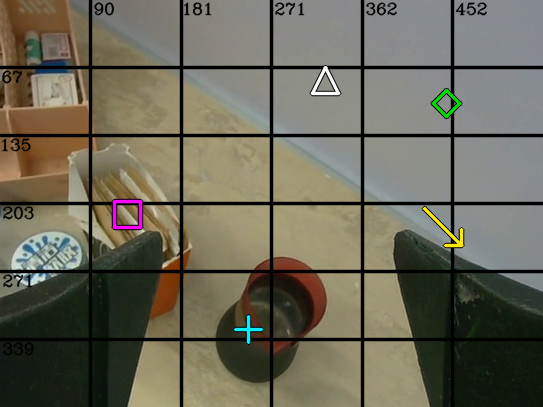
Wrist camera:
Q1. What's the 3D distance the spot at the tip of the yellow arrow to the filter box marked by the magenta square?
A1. Roughly 49.8cm

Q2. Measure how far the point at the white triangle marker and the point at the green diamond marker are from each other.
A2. Roughly 17.2cm

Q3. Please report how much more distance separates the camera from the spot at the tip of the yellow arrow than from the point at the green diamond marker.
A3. Roughly 11.1cm

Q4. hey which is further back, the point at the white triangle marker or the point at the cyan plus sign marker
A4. The point at the white triangle marker

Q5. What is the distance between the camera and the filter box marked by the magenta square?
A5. Roughly 35.5cm

